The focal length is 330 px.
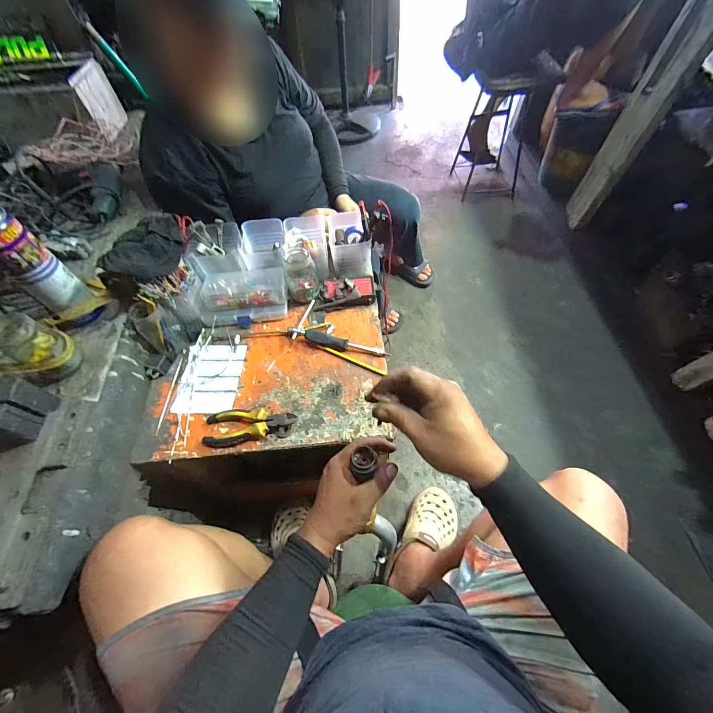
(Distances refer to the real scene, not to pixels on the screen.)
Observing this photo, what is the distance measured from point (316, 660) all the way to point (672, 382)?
121.4 cm

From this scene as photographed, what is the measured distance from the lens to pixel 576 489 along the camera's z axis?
520 millimetres

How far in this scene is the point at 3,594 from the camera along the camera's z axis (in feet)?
1.231

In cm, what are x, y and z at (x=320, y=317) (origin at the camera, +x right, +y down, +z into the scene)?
(-7.4, -7.9, 66.7)

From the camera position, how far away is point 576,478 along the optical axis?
54.0 centimetres

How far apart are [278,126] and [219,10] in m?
0.203

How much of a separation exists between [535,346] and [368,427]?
2.975ft

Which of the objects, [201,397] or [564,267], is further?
[564,267]

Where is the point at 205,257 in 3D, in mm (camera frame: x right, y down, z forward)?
(-311, -203, 670)

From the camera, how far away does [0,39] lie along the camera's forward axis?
0.872 meters

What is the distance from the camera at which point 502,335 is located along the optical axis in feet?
3.898

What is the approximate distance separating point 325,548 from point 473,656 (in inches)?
7.99

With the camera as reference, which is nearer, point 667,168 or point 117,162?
point 117,162

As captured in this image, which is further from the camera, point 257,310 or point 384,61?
point 384,61

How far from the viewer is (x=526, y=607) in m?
0.439

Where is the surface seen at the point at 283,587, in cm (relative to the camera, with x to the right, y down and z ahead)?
(-8.2, 25.8, 36.5)

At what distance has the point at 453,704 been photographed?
288mm

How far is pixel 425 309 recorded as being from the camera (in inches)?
50.41

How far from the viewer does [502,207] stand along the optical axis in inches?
63.04

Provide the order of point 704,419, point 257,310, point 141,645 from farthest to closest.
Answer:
point 704,419, point 257,310, point 141,645

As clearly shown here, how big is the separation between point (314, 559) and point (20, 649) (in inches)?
34.79

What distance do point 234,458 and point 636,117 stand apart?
1.621 metres

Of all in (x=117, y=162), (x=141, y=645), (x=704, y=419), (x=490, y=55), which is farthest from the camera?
(x=490, y=55)
